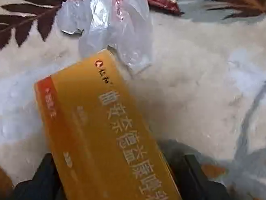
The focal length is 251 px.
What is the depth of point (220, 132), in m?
0.131
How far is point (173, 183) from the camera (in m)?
0.098
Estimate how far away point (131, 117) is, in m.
0.114
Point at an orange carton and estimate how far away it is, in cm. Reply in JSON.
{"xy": [111, 159], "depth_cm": 10.3}
